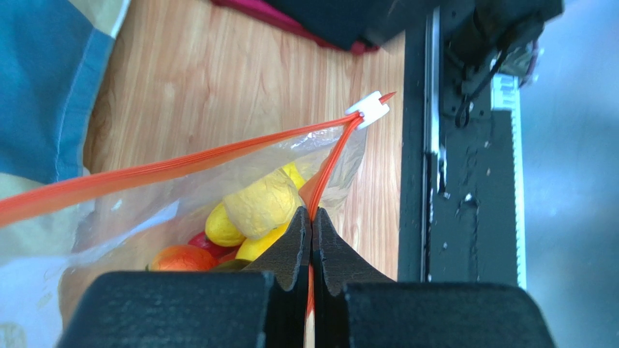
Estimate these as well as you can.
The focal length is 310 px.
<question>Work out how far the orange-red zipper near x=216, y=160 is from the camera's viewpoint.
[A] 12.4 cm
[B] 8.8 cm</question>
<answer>A</answer>
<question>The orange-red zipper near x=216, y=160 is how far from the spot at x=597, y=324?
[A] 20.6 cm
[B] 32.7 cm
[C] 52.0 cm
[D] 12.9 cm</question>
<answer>C</answer>
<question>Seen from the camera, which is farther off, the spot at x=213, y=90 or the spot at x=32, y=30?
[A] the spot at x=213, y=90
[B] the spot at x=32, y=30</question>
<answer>A</answer>
